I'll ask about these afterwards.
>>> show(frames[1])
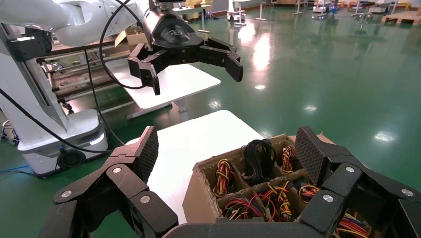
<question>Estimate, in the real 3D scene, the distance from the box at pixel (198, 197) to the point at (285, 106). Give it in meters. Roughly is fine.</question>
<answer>2.1</answer>
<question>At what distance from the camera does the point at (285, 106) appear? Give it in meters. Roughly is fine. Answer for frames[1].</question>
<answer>2.3</answer>
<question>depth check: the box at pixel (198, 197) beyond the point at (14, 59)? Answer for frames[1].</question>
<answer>no</answer>
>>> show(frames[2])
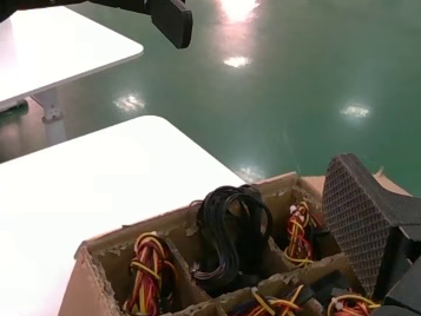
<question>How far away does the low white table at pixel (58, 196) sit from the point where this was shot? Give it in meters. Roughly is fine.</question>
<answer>0.9</answer>
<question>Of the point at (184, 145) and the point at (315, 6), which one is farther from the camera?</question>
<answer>point at (315, 6)</answer>
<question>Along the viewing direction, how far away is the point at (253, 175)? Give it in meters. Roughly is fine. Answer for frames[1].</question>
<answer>0.4</answer>
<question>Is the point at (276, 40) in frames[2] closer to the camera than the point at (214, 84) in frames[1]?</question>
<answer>no</answer>
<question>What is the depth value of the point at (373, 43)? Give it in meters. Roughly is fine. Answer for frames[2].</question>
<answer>3.0</answer>
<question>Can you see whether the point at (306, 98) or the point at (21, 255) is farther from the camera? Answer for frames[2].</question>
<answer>point at (306, 98)</answer>
